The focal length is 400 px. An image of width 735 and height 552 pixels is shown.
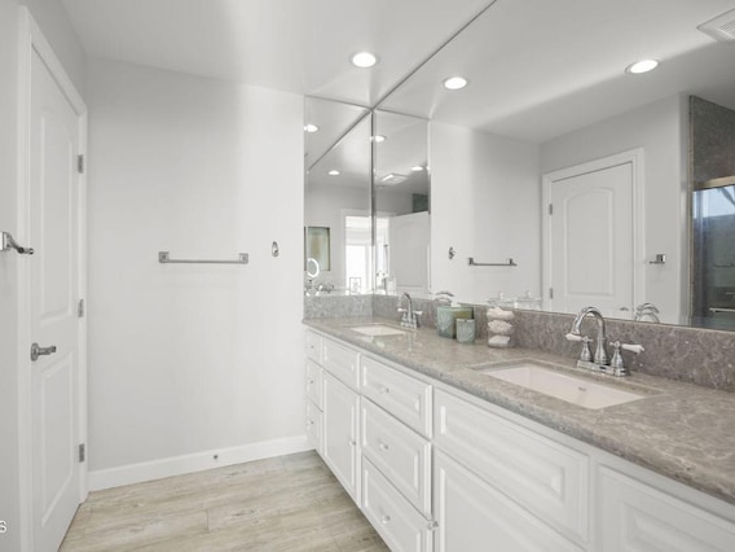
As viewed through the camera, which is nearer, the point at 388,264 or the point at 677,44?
the point at 677,44

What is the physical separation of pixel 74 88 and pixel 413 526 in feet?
7.89

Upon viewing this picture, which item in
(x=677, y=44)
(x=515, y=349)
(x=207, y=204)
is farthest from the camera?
(x=207, y=204)

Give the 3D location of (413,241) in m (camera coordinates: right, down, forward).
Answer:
(0.29, -0.22, 2.58)

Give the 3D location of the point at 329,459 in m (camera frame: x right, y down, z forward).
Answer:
(-0.21, 1.00, 2.19)

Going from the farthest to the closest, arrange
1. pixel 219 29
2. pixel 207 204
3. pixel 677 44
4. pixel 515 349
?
pixel 207 204 > pixel 219 29 > pixel 515 349 > pixel 677 44

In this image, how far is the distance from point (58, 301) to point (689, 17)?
8.14 feet

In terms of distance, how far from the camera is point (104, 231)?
2195 mm

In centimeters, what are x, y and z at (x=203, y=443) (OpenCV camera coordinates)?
(-99, 102, 243)

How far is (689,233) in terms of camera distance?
1.07 metres

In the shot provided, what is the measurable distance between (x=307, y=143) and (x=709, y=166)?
7.31 ft

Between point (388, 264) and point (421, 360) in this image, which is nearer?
point (421, 360)

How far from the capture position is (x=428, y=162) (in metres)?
2.41

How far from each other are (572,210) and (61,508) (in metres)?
2.45

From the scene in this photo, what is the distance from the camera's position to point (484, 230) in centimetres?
189

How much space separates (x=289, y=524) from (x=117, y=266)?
1.63 meters

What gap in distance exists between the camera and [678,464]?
65 centimetres

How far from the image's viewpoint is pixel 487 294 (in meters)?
1.88

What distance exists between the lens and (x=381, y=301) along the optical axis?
2.86 meters

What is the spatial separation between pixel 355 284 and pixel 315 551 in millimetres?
1649

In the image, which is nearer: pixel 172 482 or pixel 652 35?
pixel 652 35

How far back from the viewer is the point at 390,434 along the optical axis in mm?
1561

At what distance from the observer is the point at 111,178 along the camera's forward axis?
2.21m
